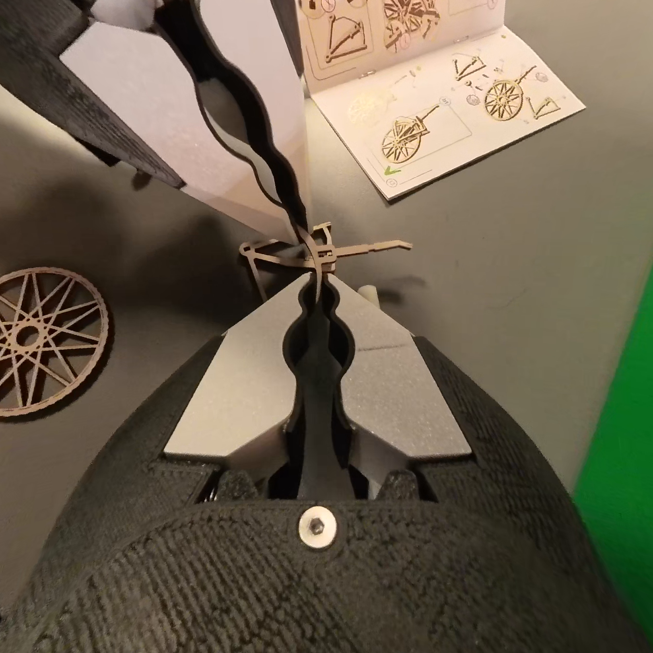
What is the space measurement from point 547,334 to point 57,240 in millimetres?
250

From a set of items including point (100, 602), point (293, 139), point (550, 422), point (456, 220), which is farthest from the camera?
point (456, 220)

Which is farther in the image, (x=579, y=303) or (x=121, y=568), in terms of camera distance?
(x=579, y=303)

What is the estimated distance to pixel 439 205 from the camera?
0.18 metres

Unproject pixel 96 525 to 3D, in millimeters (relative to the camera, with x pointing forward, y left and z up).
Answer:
(56, 39, -33)

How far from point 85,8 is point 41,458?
0.15m

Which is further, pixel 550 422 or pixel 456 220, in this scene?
pixel 456 220

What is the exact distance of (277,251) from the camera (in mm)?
163

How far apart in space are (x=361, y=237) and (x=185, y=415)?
0.422 feet

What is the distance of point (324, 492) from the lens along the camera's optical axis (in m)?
0.14

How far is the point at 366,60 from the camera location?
0.638ft

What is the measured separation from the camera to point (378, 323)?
0.337ft

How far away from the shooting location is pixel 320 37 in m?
0.18

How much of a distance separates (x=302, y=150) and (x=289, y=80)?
24mm

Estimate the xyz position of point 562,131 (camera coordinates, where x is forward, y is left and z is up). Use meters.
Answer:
(0.202, -0.153, 0.127)

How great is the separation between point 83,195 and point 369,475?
0.19 meters

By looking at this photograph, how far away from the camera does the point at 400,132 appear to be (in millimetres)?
189

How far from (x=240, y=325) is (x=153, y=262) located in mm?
86

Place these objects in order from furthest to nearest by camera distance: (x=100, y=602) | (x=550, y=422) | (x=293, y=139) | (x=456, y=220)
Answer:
1. (x=456, y=220)
2. (x=550, y=422)
3. (x=293, y=139)
4. (x=100, y=602)

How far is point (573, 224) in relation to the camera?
184mm

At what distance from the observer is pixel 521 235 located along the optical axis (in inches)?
7.06

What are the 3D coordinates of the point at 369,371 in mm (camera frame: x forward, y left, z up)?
(85, -11, -11)

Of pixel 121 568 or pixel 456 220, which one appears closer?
pixel 121 568
